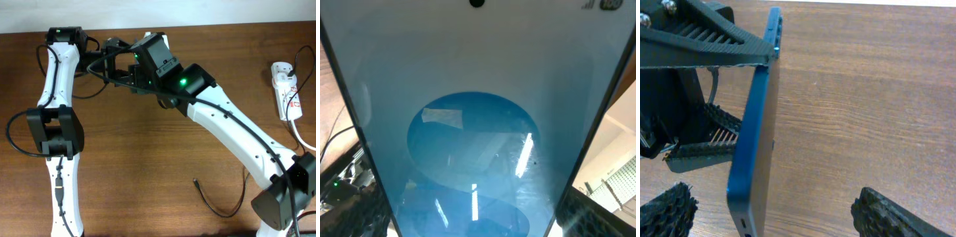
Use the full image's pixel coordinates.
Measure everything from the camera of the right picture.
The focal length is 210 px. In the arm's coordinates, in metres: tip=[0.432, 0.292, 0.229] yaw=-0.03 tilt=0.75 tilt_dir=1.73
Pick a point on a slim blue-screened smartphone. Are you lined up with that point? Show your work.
Slim blue-screened smartphone: pixel (759, 131)
Where the gripper would land if lowered straight down: (775, 196)
Error right in the picture ≈ -0.002 m
Error up in the picture ≈ 0.024 m
Picture right, in the arm's axes = (cos(yaw), sin(yaw)) = (cos(-0.03), sin(-0.03)) = (1.000, -0.030)
Picture up, in the arm's axes = (-sin(yaw), cos(yaw)) = (0.030, 1.000)
Move = error right * picture right + error up * picture up = -0.002 * (1.000, -0.030) + 0.024 * (0.030, 1.000) = (-0.001, 0.024) m
Goal = tip + move = (0.432, 0.292) + (-0.001, 0.024) = (0.431, 0.316) m
Distance to move = sqrt((-0.001)^2 + 0.024^2) = 0.024 m
Lined up (within 0.02 m)? 0.024 >= 0.02, so no
